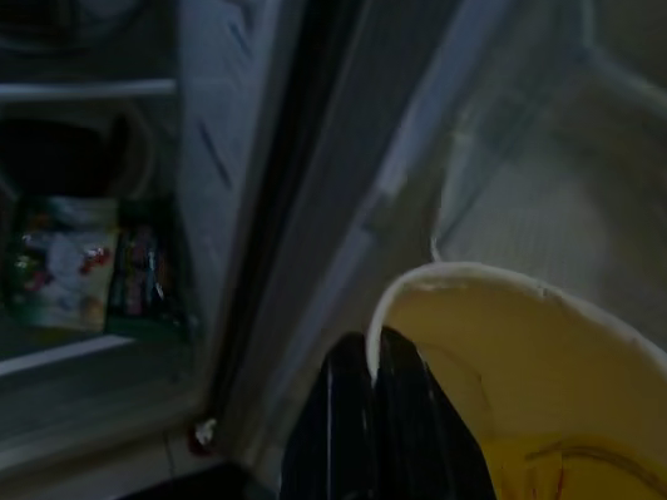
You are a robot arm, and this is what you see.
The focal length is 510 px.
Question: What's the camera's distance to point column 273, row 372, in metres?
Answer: 0.415 m

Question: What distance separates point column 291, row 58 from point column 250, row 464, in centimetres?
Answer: 54.9 cm

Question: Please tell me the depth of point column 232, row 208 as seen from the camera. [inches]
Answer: 13.8 in

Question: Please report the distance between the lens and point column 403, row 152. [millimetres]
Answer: 197 mm

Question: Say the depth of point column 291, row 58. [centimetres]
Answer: 24.2 cm

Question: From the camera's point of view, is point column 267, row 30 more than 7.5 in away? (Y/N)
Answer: Y

